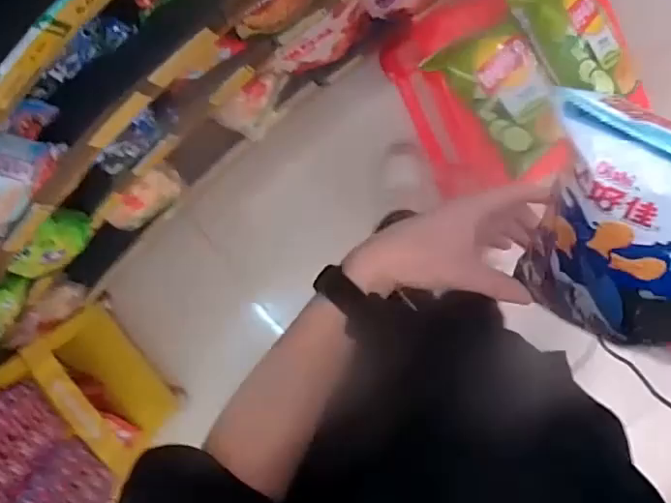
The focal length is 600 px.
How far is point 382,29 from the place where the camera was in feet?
3.761

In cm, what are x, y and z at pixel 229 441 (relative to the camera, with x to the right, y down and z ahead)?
(-7.6, 12.2, 38.3)

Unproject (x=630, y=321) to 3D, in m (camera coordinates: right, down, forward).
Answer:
(0.169, 0.039, 0.311)

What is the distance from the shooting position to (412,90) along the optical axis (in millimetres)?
1084

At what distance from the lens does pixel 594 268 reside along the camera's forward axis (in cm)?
30.4

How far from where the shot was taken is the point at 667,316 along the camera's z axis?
0.297 meters

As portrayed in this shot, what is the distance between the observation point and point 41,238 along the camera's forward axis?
2.695 feet

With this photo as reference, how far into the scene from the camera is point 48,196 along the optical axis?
26.83 inches

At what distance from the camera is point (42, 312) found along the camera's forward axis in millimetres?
1129

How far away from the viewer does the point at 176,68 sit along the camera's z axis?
2.203 feet

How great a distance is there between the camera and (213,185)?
1262mm
